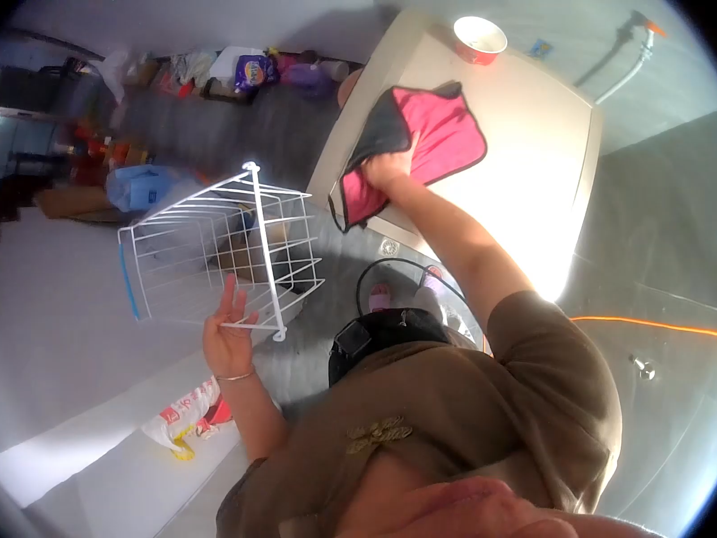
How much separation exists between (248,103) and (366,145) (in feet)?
4.62

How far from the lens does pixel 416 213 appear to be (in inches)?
16.83

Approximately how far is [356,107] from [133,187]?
1100mm

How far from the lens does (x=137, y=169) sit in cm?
98.0

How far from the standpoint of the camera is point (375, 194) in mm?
531

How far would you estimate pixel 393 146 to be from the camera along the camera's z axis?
498 mm

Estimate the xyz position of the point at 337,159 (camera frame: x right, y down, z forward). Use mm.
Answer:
(-42, -230, 546)

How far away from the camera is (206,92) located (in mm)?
1456

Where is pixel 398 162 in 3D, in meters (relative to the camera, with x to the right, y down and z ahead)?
(0.078, -0.201, 0.491)

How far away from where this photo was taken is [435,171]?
20.32 inches

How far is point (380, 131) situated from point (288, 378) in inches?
61.57

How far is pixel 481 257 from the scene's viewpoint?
339mm

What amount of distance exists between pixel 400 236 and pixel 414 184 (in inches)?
4.76

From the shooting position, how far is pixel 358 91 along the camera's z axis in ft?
1.71

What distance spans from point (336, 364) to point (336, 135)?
45.7 cm

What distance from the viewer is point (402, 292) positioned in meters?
1.40

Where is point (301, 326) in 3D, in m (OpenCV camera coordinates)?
(-0.320, 0.326, 1.513)
